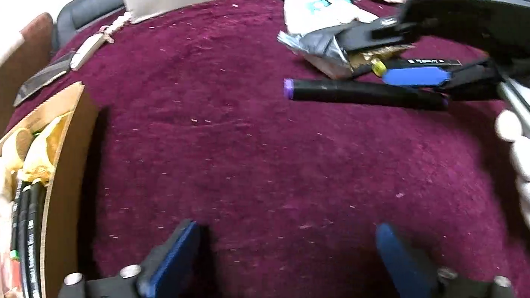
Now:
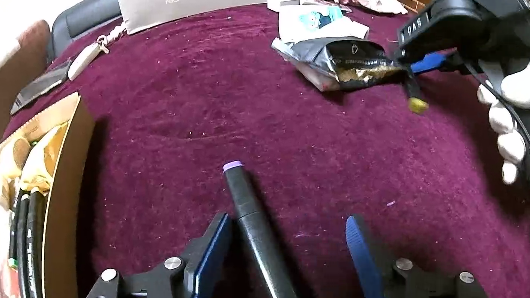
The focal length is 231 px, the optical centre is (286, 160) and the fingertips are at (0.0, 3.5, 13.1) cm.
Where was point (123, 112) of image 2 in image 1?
[127, 100]
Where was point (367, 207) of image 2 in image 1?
[375, 199]
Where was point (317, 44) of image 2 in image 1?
[326, 35]
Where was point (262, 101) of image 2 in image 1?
[268, 89]
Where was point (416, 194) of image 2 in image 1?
[424, 186]
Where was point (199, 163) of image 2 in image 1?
[203, 151]
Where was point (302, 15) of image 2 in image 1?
[309, 3]
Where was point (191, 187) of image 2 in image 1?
[194, 176]
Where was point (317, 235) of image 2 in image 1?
[323, 227]
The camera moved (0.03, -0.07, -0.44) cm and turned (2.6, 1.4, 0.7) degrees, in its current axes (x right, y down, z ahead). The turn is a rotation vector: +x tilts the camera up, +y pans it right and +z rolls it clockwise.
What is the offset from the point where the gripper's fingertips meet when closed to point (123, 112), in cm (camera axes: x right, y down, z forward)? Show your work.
Same point in image 1: (127, 100)
Lens distortion: too large to triangulate
Depth by eye ≈ 17.9 cm
Right of the camera ≈ -15.8 cm
Down from the camera ≈ -4.7 cm
Offset = (right, down, depth) - fingertips = (-15.8, -4.7, 17.9) - (0.0, 3.5, 13.1) = (-15.8, -8.2, 4.8) cm
Would the fingertips close on that exact spot? no
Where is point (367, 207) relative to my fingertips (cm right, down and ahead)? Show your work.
Same point in image 1: (375, 199)
Lens distortion: small
Corrected for the turn = (375, 199) rotated by (-2.6, -1.4, -0.7) degrees = (370, 208)
Parallax in x = 370 - 367 = 3 px, too small to triangulate
Depth by eye ≈ 13.2 cm
Right of the camera ≈ 4.9 cm
Down from the camera ≈ 2.8 cm
Offset = (right, down, depth) - fingertips = (4.9, 2.8, 13.2) - (0.0, 3.5, 13.1) = (4.9, -0.7, 0.1) cm
Would the fingertips close on that exact spot? maybe
